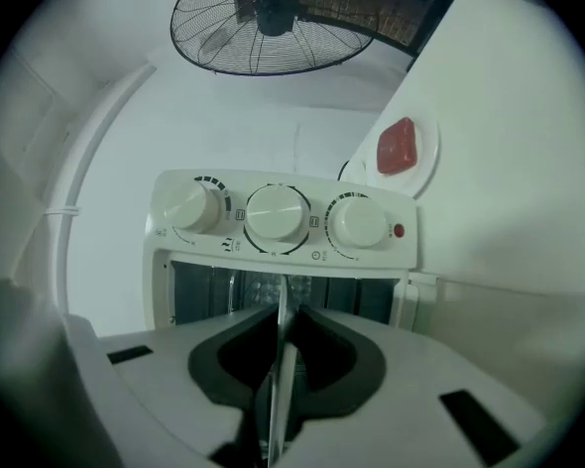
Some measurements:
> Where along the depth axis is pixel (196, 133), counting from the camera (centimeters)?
roughly 42.9 centimeters
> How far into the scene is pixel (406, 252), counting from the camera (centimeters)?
roughly 11.4 centimeters
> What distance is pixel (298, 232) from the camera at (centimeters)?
roughly 10.7 centimeters
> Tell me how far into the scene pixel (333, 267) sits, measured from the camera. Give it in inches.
roughly 4.4 inches
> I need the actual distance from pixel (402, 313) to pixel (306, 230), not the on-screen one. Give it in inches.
roughly 4.8 inches
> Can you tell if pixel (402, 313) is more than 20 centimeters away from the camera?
no
